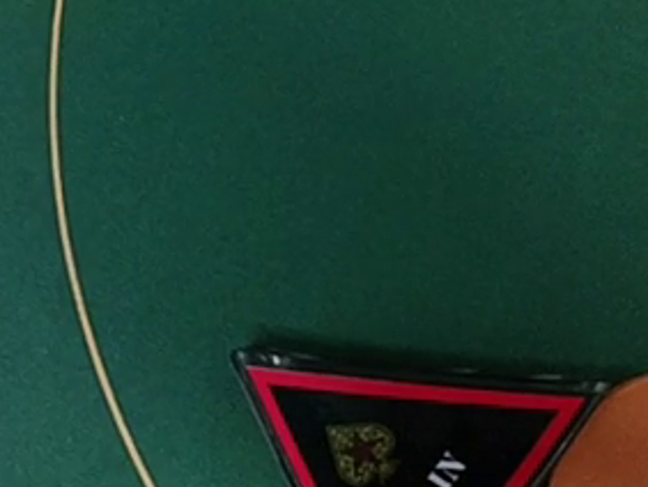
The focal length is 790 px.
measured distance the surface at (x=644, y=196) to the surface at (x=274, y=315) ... 7 cm.
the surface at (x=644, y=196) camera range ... 14 cm.
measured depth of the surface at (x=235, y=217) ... 16 cm.
